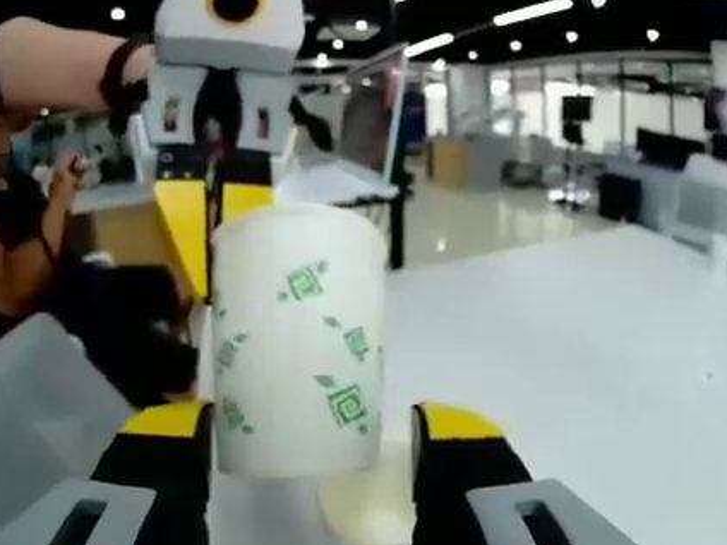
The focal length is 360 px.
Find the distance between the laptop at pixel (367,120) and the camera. 64.7 cm
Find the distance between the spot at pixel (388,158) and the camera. 56.6 cm
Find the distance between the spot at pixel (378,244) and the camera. 12.8 cm
